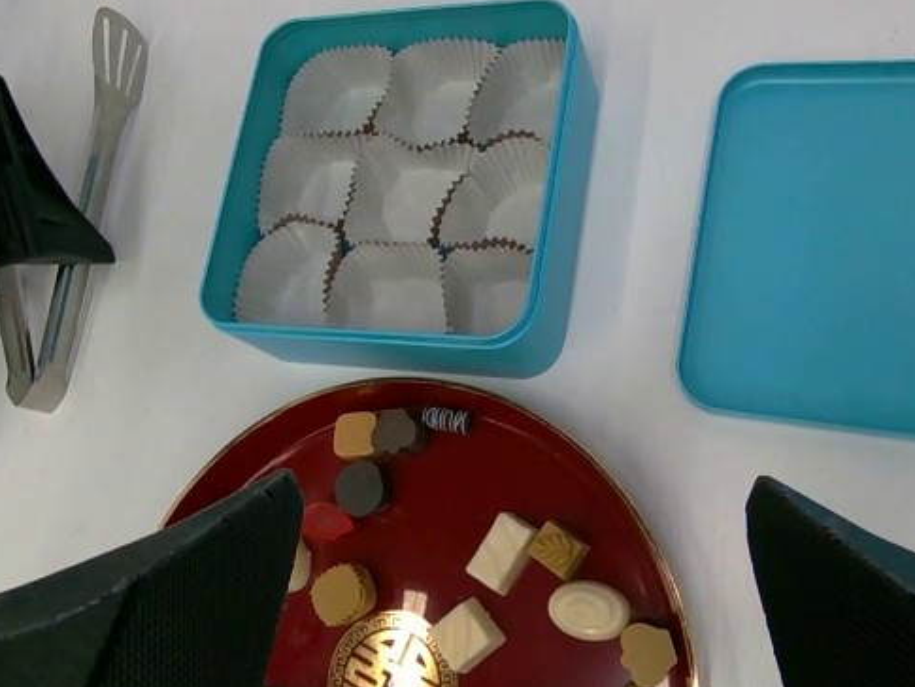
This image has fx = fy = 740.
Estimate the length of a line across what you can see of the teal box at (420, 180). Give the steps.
Physical size ≈ 19.4 cm
Opposite edges: (233, 153), (583, 204)
Size in pixels = √((583 − 233)² + (204 − 153)²) = 354 px
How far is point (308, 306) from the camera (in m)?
0.42
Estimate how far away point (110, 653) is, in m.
0.08
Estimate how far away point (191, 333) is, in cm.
44.9
